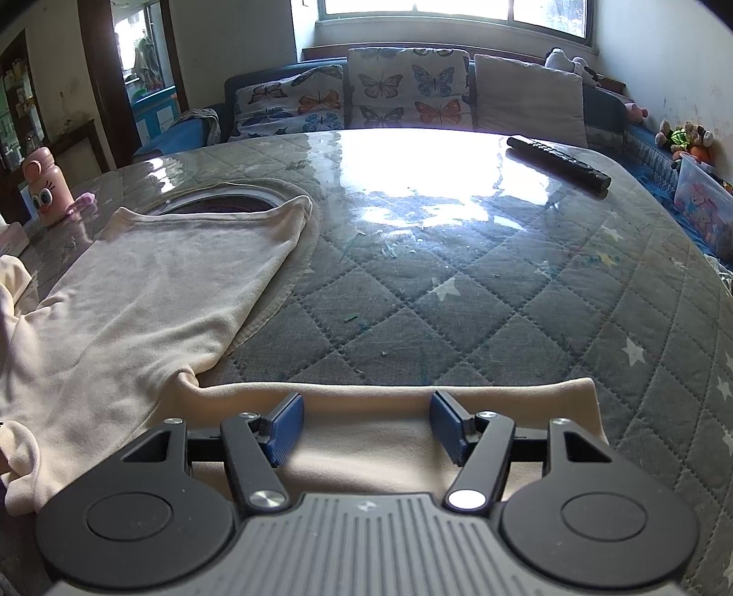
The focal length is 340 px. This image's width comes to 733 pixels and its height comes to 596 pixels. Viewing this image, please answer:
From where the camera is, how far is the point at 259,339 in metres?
0.210

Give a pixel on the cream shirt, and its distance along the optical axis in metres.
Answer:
(151, 294), 0.251 metres

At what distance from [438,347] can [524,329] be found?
2.38 inches

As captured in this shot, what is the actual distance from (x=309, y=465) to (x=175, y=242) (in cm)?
28.2

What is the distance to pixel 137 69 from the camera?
2320mm

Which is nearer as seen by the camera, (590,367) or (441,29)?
(590,367)

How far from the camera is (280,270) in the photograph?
258 millimetres

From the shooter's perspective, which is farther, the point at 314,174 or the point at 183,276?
the point at 314,174

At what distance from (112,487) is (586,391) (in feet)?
0.580

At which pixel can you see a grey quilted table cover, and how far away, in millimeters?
(457, 298), 225 millimeters

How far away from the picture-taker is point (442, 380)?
7.18 inches

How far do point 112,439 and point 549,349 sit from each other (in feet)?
0.906

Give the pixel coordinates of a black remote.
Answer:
(556, 165)

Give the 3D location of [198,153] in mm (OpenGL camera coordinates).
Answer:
(-312, 303, -520)

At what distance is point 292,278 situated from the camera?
0.250m

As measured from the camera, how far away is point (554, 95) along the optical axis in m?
1.259

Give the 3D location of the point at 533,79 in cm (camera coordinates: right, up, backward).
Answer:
(83.6, 119.8, -124.7)

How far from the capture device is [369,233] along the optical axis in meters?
0.285

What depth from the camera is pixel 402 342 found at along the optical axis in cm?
20.3

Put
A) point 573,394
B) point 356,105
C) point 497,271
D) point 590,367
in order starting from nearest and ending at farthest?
1. point 573,394
2. point 590,367
3. point 497,271
4. point 356,105
